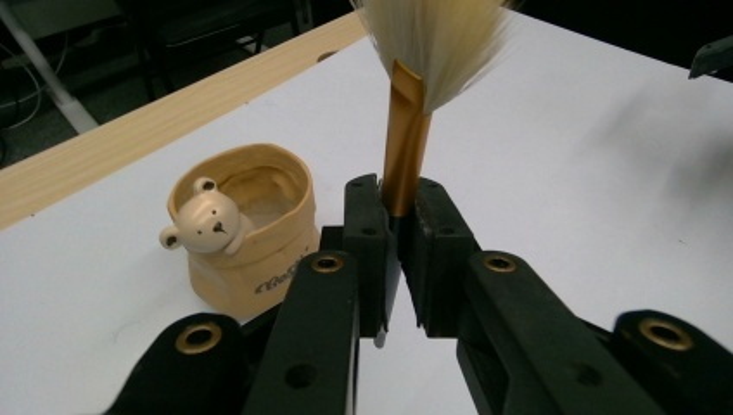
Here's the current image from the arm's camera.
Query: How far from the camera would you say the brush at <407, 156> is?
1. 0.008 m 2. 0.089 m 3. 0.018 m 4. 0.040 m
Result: 2
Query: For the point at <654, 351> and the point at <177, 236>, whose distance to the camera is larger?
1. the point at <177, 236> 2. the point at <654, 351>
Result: 1
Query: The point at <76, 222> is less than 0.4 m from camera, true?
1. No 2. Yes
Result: 2
